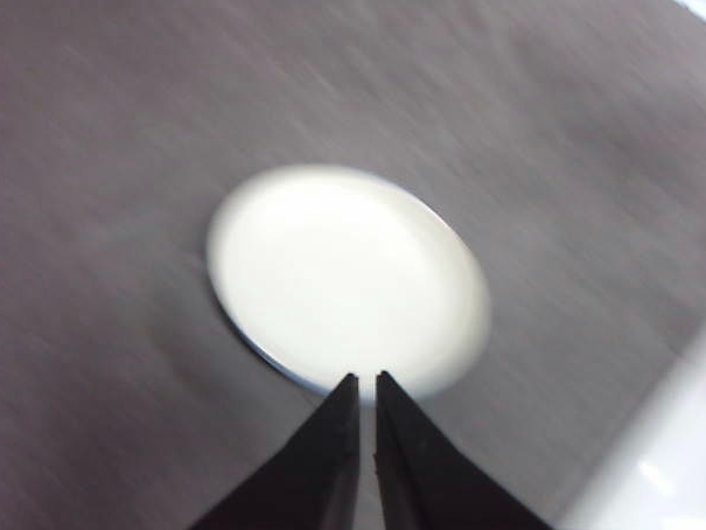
point (20, 337) depth estimate (centimeters) ... 36.0
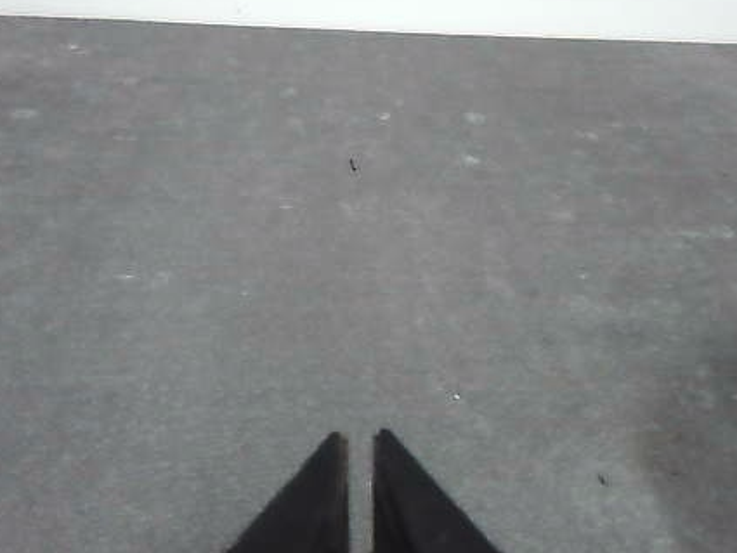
point (633, 370) depth estimate (centimeters) ... 33.5
